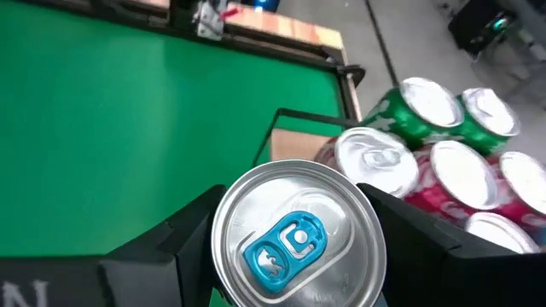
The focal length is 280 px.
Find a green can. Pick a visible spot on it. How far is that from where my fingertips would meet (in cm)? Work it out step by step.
Where the fingertips would meet: pixel (297, 198), depth ≈ 10.9 cm
Green can: pixel (418, 113), depth ≈ 21.6 cm
Ahead = object depth - fingertip depth = 21.6 - 10.9 = 10.7 cm
Right of the fingertips ≈ 10.5 cm
Down from the fingertips ≈ -4.8 cm
Distance = sqrt(ahead^2 + right^2 + down^2) = sqrt(10.7^2 + 10.5^2 + (-4.8)^2) = 15.7 cm
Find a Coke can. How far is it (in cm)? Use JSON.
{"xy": [454, 193], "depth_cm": 18.0}
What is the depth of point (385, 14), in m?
2.817
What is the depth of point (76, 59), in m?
0.480
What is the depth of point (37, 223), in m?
0.333
